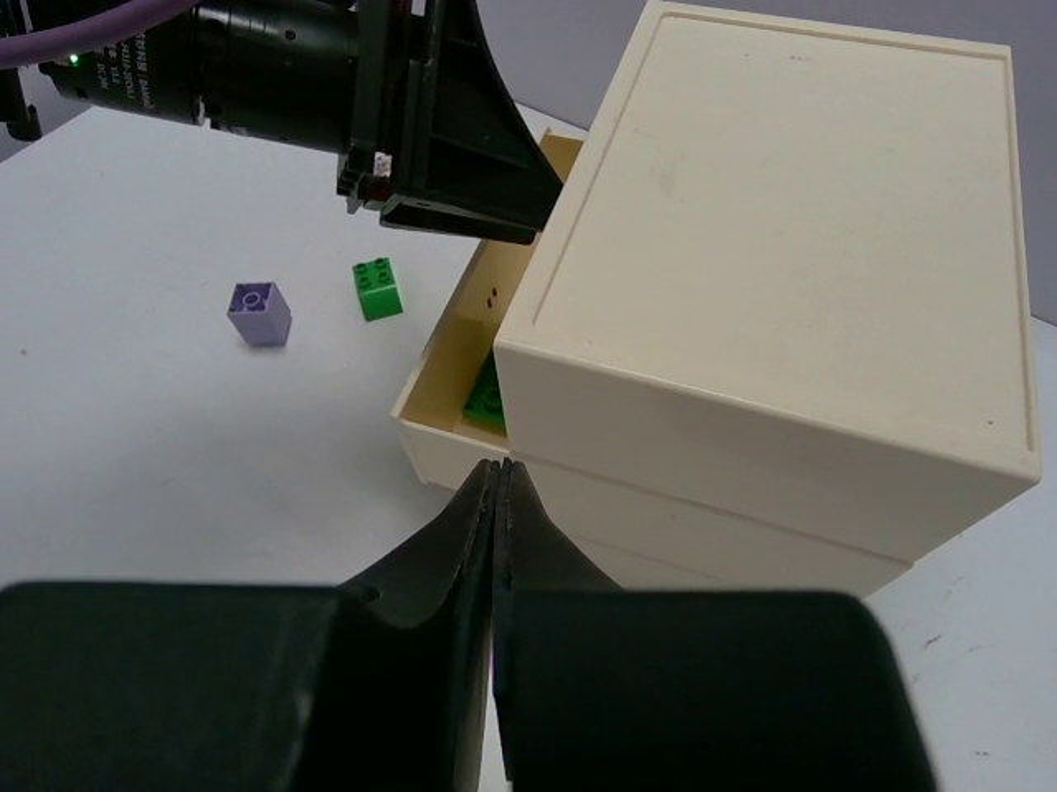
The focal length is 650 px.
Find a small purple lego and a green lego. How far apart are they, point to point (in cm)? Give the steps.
Small purple lego: pixel (258, 312), depth ≈ 49.1 cm
Green lego: pixel (375, 284), depth ≈ 52.8 cm
Difference in the image plane ≈ 8.6 cm
Depth difference = 52.8 - 49.1 = 3.7 cm
Total distance = sqrt(difference in the image plane^2 + depth difference^2) = sqrt(8.6^2 + 3.7^2) = 9.4 cm
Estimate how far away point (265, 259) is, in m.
0.58
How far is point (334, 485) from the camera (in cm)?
45.7
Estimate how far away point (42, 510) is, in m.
0.46
